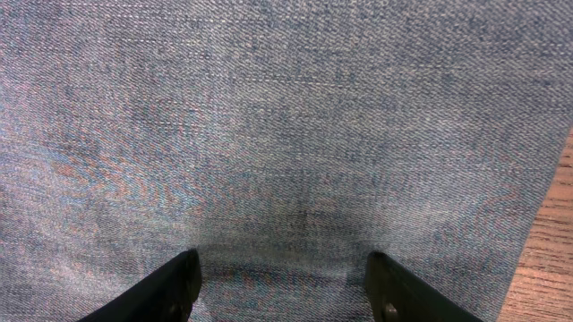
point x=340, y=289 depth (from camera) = 11cm
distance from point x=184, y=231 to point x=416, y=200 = 8cm
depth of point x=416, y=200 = 9cm
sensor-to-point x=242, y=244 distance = 11cm
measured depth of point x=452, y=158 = 9cm
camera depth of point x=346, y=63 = 8cm
